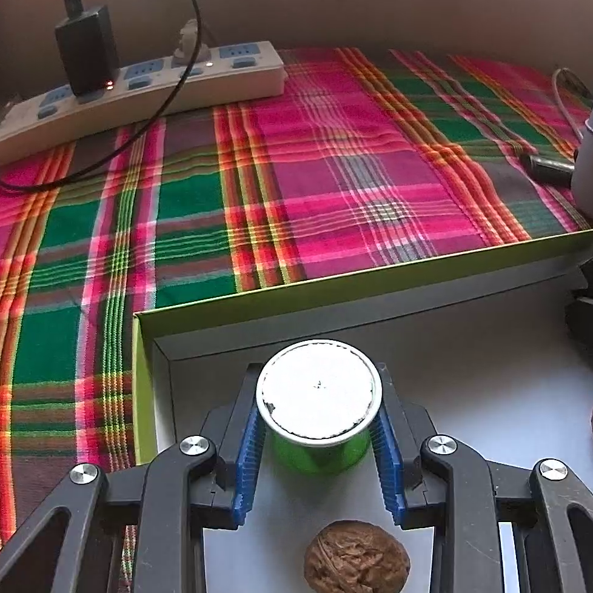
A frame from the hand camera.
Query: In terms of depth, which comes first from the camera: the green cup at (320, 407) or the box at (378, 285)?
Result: The green cup
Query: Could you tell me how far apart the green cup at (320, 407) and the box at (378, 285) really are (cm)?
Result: 4.9 centimetres
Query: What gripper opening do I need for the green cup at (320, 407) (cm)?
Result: 3.2 centimetres
